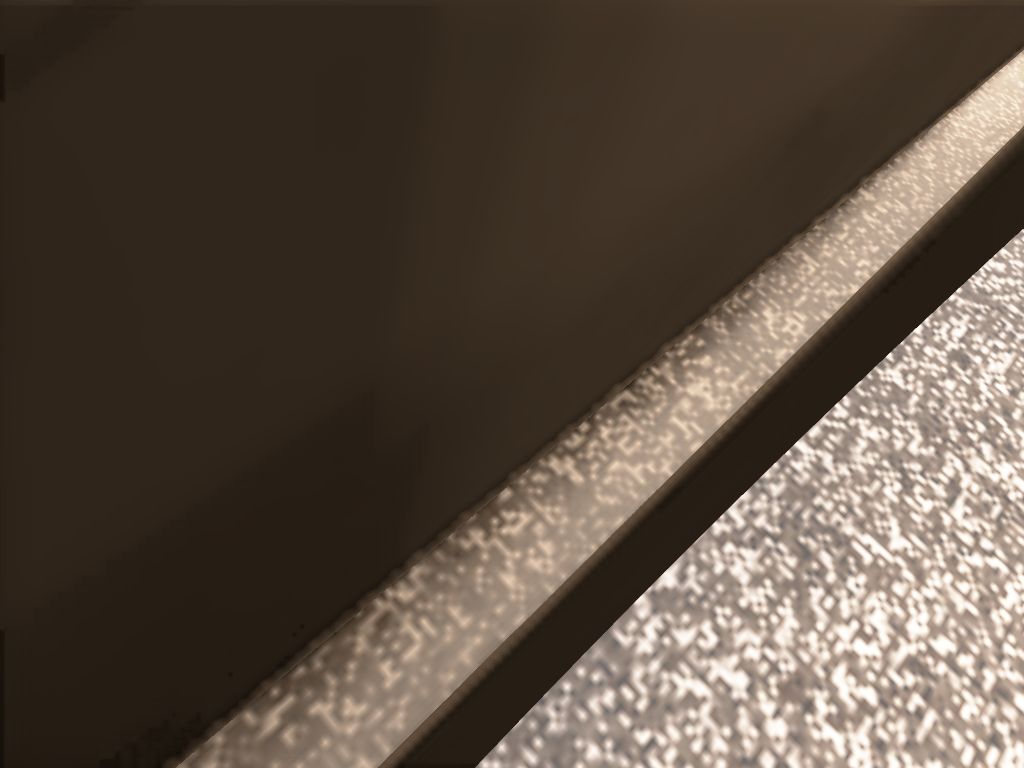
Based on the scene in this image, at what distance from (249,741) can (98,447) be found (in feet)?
1.06

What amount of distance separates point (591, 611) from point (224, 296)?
119mm

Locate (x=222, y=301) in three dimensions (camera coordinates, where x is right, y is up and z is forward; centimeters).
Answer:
(-5.3, 1.5, 13.5)

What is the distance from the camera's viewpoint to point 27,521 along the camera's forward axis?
140mm

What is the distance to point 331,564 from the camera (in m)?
0.33

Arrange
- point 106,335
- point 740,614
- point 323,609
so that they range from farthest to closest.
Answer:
point 740,614, point 323,609, point 106,335

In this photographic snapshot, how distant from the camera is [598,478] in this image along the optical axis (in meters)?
0.53

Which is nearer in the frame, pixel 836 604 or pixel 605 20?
pixel 605 20

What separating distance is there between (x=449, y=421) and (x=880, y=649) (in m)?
0.39

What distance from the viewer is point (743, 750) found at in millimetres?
454

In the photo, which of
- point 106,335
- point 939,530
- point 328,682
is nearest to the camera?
point 106,335

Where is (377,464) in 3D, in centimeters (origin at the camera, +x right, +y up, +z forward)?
(-5.0, -3.0, 27.3)

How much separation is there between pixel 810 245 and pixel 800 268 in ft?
0.12

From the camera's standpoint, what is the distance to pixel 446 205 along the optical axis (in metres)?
0.17

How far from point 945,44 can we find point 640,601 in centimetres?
44.2

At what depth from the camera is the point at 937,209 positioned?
2.578 ft

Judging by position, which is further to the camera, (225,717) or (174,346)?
(225,717)

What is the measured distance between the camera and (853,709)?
19.02 inches

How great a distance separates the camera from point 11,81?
0.08m

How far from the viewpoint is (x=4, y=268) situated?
96 mm

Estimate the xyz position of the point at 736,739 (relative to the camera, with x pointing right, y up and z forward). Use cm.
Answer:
(13.9, -21.9, 45.7)

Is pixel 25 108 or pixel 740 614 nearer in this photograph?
pixel 25 108

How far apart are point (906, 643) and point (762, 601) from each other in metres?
0.11
